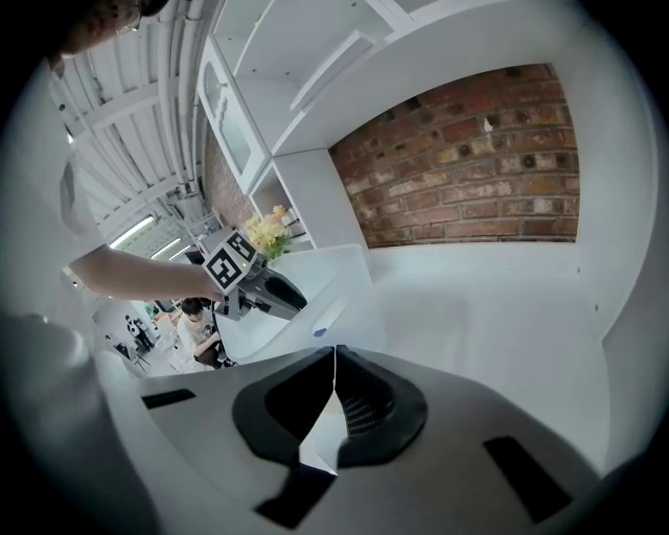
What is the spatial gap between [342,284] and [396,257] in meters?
0.43

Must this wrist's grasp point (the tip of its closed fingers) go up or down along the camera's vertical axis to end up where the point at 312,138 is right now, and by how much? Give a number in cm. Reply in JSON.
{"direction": "up", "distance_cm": 41.7}

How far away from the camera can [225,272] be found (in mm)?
220

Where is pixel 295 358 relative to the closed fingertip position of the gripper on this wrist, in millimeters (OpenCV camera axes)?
(-16, -2, -24)

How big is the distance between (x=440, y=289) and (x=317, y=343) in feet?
1.26

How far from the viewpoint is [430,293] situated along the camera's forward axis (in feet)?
1.34

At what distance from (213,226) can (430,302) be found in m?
3.51

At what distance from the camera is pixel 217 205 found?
224.8 centimetres

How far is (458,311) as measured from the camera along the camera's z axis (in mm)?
316

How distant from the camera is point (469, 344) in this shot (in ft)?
0.79

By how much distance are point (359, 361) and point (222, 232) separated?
8.999ft

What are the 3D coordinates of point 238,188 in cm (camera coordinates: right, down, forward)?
(-98.2, -83.1, 134.9)

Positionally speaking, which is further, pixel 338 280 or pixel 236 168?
pixel 236 168

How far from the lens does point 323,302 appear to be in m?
0.19

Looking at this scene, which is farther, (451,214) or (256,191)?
(256,191)

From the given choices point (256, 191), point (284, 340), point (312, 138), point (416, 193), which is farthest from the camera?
point (256, 191)

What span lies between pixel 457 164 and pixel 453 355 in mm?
489

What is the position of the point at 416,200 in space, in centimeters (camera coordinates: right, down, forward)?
(27.4, -24.1, 48.0)

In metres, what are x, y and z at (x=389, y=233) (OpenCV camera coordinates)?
(0.222, -0.155, 0.632)

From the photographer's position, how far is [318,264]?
387mm

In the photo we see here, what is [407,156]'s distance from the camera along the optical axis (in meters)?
0.41

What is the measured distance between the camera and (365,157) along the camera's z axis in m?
0.50

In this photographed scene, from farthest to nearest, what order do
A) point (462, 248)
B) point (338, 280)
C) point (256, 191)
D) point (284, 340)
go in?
1. point (256, 191)
2. point (462, 248)
3. point (338, 280)
4. point (284, 340)

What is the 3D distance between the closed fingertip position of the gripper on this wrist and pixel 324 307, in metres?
0.09

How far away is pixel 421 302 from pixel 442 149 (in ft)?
1.45

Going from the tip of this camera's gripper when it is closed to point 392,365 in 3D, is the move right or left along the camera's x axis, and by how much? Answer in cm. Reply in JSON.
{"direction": "right", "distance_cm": 3.8}

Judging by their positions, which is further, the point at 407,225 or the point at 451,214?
the point at 407,225
